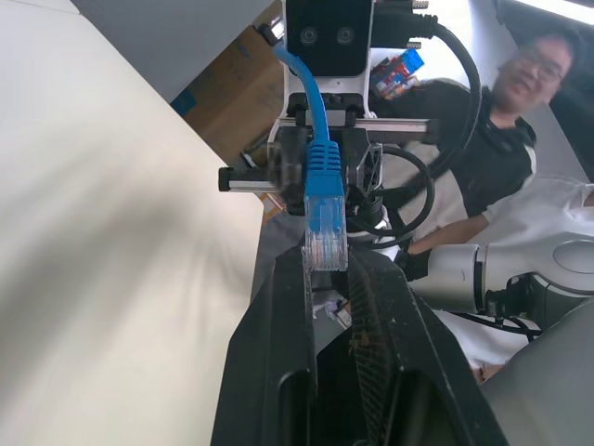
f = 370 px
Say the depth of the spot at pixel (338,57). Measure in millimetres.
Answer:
178
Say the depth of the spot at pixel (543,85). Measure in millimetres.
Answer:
915
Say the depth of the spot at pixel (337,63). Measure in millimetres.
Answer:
180
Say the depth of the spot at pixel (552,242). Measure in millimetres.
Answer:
286
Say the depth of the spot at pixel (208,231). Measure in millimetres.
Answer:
451
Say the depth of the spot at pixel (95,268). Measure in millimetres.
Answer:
272
